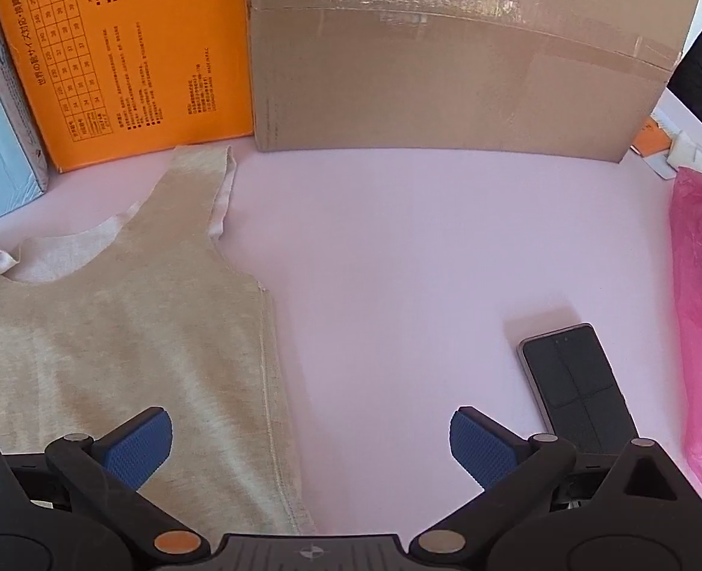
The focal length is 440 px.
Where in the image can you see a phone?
(575, 378)

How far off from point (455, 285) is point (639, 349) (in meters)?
0.17

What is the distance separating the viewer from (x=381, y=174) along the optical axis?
389mm

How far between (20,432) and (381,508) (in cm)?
23.2

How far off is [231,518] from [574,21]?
1.457 feet

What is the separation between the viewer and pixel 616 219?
40.1 cm

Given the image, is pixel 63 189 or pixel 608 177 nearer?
pixel 63 189

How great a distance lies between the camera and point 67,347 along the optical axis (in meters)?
0.26

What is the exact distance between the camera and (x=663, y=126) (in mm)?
546

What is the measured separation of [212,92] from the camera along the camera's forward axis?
353 millimetres

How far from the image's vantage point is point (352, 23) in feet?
0.96

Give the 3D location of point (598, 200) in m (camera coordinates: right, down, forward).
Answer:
(0.260, -0.090, 0.414)

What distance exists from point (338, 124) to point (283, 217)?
101 millimetres

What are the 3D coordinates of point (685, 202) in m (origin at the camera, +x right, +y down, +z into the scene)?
(0.388, -0.098, 0.405)

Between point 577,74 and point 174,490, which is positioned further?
point 577,74

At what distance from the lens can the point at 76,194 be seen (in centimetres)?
34.7

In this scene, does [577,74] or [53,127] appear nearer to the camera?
[53,127]

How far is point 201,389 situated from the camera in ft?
0.83
